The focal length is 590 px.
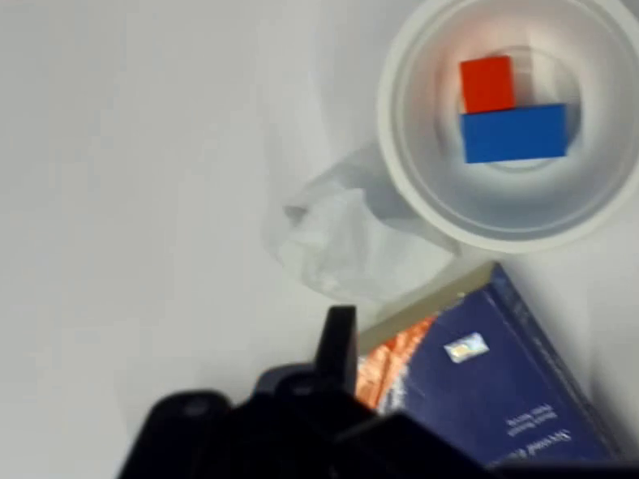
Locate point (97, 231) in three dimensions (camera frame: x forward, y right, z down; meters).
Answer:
(0.511, -0.176, -0.006)

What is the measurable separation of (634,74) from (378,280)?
0.195 metres

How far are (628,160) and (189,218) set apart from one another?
31.8cm

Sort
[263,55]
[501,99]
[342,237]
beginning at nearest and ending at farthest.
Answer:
[501,99], [342,237], [263,55]

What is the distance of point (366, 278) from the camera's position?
0.391 m

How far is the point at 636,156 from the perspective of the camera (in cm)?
30.9

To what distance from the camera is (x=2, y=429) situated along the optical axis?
0.618m

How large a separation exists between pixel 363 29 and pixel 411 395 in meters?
0.249

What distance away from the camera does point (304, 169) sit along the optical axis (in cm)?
43.4

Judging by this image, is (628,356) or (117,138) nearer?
(628,356)

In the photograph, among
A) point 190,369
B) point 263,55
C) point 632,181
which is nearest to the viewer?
point 632,181

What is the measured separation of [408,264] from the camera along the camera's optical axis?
0.381 metres

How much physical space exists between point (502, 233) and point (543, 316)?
0.089 metres

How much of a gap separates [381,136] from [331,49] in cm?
8.8

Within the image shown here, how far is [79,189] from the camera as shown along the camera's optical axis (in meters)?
0.505

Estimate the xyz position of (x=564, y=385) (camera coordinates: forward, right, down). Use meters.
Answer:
(0.377, 0.164, 0.098)

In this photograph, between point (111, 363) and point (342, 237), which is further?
point (111, 363)

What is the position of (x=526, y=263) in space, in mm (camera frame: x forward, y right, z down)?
(398, 144, 17)

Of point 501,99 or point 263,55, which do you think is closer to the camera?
point 501,99

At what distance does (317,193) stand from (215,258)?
11.7 centimetres

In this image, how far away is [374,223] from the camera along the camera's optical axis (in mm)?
359

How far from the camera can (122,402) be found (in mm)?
556

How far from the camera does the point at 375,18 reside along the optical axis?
0.388m
